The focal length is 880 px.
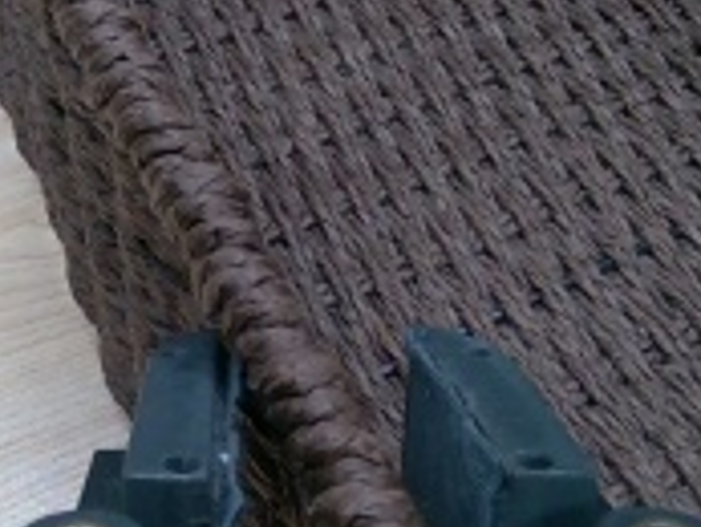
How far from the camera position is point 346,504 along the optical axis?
0.266ft

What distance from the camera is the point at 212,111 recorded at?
0.829ft

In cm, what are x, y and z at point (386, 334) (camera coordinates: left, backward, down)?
(-0.8, -21.6, 1.7)

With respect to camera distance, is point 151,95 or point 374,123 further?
point 374,123

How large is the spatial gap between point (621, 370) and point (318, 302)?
2.93 inches

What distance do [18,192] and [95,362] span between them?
6.2 cm

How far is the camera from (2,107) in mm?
263

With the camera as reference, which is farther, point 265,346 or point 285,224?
point 285,224

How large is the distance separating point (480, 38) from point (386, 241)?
3.31 inches

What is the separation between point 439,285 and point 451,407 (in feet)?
0.441

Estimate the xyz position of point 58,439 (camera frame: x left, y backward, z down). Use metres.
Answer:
(0.070, -0.202, 0.042)

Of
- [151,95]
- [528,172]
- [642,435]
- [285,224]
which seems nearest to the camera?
[151,95]

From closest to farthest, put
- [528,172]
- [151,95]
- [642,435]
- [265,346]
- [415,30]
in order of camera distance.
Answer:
[265,346] → [151,95] → [642,435] → [528,172] → [415,30]

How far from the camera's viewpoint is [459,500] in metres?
0.088

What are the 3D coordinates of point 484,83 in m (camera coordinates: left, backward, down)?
(-0.038, -0.273, -0.052)

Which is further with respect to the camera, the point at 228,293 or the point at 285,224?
the point at 285,224

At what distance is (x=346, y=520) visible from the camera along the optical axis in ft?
0.263

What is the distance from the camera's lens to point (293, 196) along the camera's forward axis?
0.780ft

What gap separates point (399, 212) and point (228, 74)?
68mm

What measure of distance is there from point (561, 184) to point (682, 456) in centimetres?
8.0

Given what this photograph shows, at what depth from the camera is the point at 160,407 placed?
0.275 ft

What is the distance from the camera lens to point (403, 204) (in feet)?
0.791

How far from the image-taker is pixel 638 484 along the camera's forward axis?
0.203 meters
